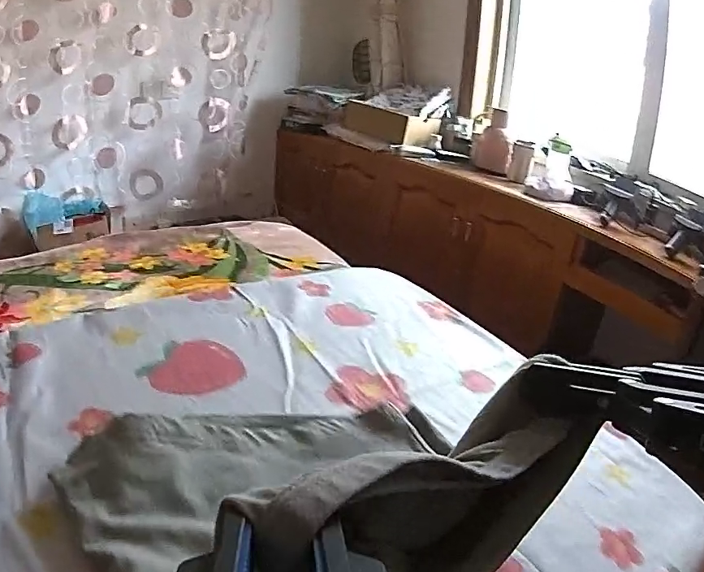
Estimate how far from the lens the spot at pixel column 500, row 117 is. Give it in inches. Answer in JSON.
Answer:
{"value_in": 67}
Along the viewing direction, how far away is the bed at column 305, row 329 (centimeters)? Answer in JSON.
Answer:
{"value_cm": 45}
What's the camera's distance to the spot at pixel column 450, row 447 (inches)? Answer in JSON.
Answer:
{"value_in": 12}
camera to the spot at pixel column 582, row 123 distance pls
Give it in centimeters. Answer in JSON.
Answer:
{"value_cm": 172}
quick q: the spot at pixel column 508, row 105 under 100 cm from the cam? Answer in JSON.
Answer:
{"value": false}
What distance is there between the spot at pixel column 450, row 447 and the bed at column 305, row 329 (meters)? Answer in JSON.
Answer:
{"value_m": 0.18}
